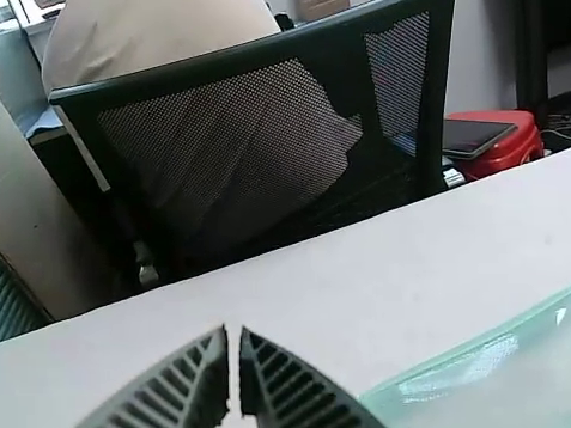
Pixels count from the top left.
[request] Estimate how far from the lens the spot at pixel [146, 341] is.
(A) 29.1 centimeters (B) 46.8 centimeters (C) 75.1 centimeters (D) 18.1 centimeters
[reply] (B)
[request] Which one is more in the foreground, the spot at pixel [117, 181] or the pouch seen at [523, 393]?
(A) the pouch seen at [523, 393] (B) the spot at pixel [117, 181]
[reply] (A)
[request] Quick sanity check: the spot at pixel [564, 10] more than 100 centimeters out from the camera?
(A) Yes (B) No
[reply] (A)
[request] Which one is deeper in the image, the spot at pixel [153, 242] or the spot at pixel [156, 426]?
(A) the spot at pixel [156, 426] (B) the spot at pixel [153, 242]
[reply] (B)
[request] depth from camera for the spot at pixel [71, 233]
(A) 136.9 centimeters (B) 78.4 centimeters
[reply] (A)
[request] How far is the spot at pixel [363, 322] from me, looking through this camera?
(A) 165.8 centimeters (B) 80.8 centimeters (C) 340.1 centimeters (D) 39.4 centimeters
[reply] (D)
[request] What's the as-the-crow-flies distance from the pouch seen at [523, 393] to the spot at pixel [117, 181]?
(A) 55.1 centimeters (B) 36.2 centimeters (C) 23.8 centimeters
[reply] (A)
